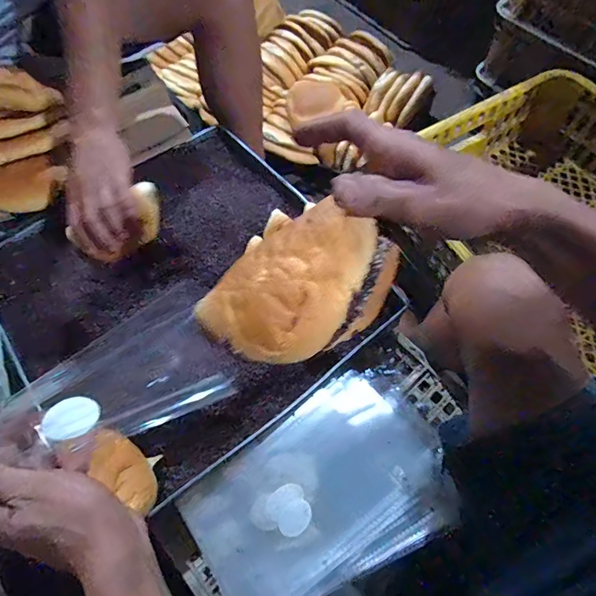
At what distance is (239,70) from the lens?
0.729m

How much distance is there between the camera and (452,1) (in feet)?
3.582

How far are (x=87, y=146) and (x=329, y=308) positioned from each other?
18.12 inches

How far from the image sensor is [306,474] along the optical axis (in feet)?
1.522

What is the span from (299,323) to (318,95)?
803 millimetres

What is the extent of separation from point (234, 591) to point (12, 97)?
669 millimetres

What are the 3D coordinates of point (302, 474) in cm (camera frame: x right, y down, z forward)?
(0.5, 19.5, 46.4)

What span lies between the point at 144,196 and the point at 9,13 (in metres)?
0.380

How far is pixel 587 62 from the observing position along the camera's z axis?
2.563ft

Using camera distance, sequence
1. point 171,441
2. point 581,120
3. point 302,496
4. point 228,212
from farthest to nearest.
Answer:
point 581,120 → point 228,212 → point 171,441 → point 302,496

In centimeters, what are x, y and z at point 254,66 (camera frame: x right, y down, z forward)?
(-7.5, -40.2, 72.9)

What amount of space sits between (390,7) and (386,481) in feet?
4.541

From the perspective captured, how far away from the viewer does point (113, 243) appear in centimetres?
55.2

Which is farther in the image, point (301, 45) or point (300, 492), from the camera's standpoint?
point (301, 45)

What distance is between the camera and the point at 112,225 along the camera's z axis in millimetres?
536

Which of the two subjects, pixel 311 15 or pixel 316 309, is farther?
pixel 311 15

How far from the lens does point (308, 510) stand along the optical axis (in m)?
0.449

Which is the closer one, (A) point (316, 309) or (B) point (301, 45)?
(A) point (316, 309)

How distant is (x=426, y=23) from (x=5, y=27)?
41.81 inches

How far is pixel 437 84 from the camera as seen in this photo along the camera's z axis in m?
1.270

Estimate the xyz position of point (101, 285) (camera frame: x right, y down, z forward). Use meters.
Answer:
(-0.263, -0.017, 0.561)

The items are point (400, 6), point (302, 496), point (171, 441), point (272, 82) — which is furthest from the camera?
point (400, 6)

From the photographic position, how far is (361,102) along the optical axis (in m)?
1.022
